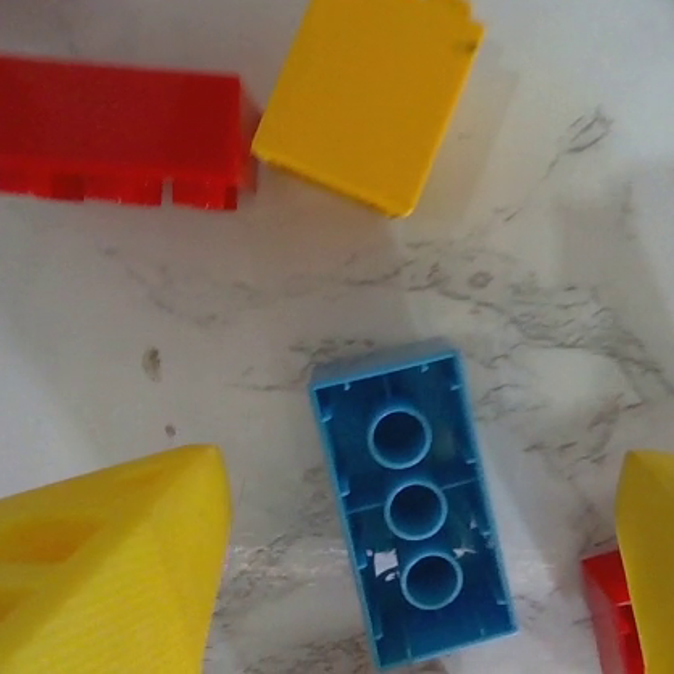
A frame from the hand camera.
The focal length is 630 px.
**State whether the red brick at 100,129 appears to the right or left of the fingertips in the image.
a) right b) left**
b

**Is the upside-down blue lego at 413,505 at a distance of at most 1 in from the gripper's fingertips, in a straight line?
a) No b) Yes**
a

**Is 1 in of forward travel enough to carry the fingertips beyond the point where they line up with the yellow brick at 368,83?
a) Yes b) No**
b

